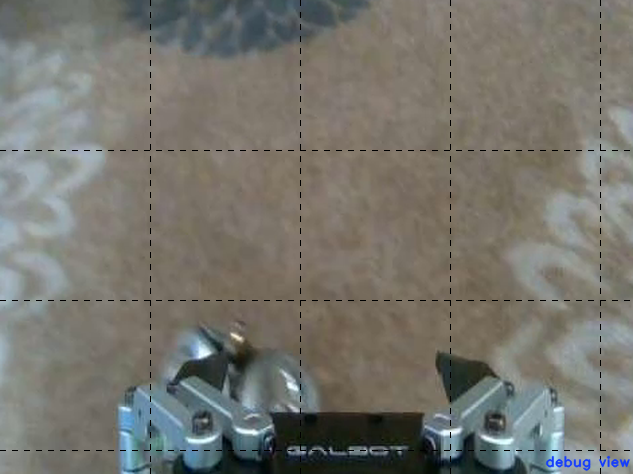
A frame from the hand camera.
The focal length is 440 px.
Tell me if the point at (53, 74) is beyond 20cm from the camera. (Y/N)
Y
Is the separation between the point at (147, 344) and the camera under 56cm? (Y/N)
Y
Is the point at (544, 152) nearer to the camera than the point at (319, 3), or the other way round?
The point at (544, 152)
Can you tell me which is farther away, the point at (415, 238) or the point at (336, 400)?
The point at (415, 238)
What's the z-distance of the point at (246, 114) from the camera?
37.8cm
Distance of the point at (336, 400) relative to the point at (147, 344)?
12.8cm
